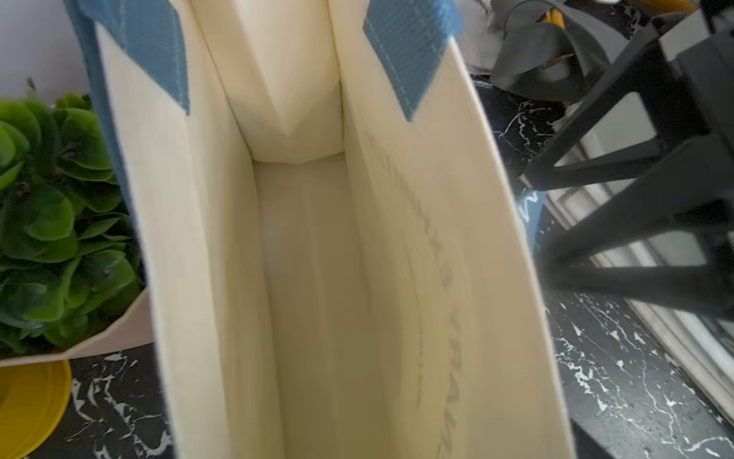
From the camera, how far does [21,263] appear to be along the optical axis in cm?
17.1

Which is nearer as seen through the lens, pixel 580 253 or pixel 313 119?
pixel 580 253

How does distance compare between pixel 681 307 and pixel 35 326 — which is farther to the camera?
pixel 35 326

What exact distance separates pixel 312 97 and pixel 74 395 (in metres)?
0.28

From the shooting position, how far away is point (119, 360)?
0.982 ft

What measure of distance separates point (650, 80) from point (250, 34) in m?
0.18

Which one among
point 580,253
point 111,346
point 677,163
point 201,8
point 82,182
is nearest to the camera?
point 677,163

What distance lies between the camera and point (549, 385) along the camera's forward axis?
6.8cm

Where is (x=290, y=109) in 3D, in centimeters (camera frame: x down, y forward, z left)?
(-6.9, 23.0, 4.7)

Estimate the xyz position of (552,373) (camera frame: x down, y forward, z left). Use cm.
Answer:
(2.5, 6.7, -3.5)

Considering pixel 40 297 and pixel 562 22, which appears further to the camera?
pixel 562 22

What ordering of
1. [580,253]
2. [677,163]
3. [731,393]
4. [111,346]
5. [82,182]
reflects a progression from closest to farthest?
[677,163] < [580,253] < [82,182] < [111,346] < [731,393]

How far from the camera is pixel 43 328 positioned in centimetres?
18.0

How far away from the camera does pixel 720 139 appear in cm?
10.0

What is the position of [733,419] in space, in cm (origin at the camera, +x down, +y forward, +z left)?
(14.1, 27.2, -29.0)

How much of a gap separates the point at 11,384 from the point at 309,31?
282 millimetres

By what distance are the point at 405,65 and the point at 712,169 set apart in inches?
3.58

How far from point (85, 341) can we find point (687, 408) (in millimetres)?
417

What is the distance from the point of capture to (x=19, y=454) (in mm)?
272

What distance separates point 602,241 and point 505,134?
0.808 ft

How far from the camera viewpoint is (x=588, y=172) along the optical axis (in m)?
0.17

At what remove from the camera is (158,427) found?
28.5cm

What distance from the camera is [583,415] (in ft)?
0.92
